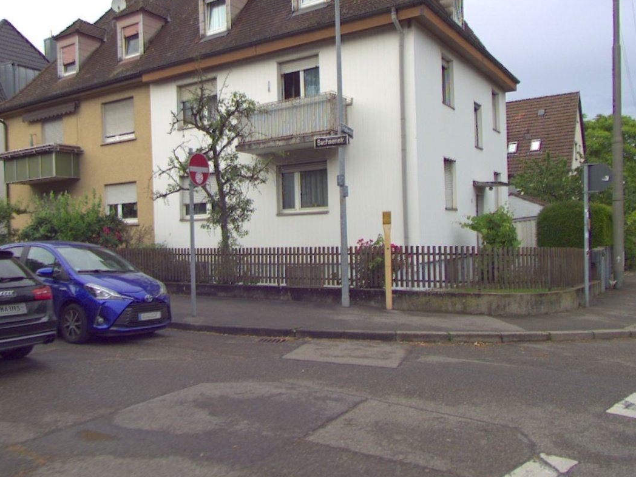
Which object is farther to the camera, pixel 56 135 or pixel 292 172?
pixel 56 135

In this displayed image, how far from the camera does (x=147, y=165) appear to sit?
19.8m

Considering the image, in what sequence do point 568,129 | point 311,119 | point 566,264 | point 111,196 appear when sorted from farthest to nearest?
point 568,129
point 111,196
point 311,119
point 566,264

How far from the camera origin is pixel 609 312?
40.0 feet

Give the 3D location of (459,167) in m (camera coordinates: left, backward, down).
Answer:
(-4.03, -18.42, -2.00)

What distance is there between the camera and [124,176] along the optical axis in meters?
20.3

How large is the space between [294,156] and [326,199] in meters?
1.49

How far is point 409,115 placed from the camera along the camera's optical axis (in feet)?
50.9

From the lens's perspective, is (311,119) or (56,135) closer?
(311,119)

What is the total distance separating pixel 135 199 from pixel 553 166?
23866 mm

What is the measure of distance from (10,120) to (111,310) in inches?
740

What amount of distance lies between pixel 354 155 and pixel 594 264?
639 centimetres

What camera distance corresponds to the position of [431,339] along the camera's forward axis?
9522 millimetres

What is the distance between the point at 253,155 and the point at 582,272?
8.94 meters

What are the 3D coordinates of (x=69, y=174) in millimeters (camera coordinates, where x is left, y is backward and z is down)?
(9084, -21000, -2254)

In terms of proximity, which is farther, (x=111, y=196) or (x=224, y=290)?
(x=111, y=196)

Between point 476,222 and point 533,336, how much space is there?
843 cm

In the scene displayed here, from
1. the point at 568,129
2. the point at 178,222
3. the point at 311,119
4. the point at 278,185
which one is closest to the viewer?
the point at 311,119

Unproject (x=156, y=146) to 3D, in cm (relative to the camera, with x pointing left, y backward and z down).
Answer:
(540, -1957, -296)

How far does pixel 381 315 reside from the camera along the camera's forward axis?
10701mm

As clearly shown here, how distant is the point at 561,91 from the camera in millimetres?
46708

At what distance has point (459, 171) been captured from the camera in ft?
60.4

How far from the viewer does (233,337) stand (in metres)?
9.44
